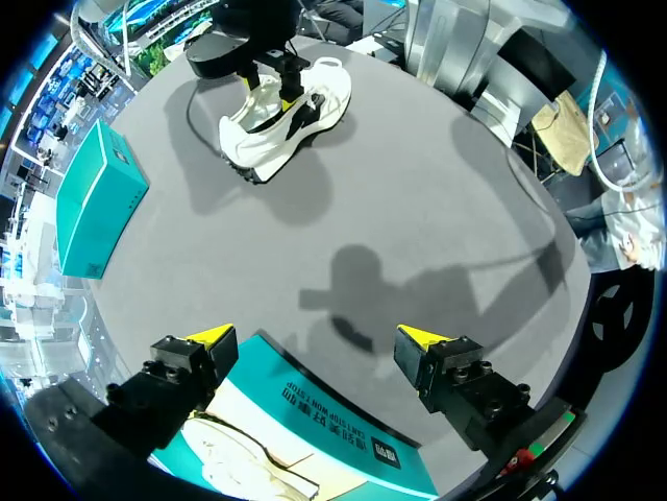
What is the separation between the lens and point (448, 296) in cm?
30.1

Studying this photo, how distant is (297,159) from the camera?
0.35m

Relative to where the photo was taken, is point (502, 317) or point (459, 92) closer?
point (502, 317)

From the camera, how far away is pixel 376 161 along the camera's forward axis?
34.1cm

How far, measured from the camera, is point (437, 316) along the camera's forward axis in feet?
0.98

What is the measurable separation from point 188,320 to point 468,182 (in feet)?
1.83

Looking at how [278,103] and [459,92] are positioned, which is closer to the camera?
[278,103]

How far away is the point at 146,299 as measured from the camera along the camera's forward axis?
32.8cm

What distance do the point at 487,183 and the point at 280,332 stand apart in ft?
1.47

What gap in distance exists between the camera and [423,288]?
0.31 metres

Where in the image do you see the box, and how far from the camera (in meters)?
[344,427], 0.220 meters

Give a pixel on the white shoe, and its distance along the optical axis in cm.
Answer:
[276, 130], 27.5 cm

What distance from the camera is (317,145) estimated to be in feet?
1.15

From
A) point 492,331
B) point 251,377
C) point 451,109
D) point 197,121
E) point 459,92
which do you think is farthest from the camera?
point 459,92

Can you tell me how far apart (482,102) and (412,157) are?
0.73 m

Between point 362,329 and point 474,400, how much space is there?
0.882 feet

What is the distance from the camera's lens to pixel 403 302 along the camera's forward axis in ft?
1.00

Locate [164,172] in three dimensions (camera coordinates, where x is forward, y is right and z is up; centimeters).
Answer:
(37.0, -36.4, 17.3)

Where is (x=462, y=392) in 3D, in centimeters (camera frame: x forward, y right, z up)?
(4.9, 4.3, -4.5)
